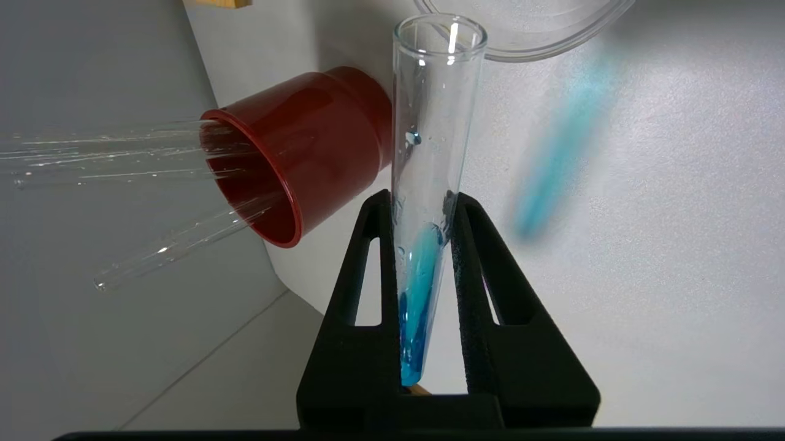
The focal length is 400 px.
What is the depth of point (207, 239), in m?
0.45
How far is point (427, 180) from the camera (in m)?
0.11
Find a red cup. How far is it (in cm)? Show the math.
Pixel: (314, 123)
Opposite edges: (280, 83), (331, 214)
Size in pixels = √((331 - 280)² + (214 - 83)²) = 141 px
Real size ≈ 7.5 cm
Distance from the camera = focal length · real size / size in pixels = 400 · 7.5 / 141 = 21.3 cm
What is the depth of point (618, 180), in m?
0.17
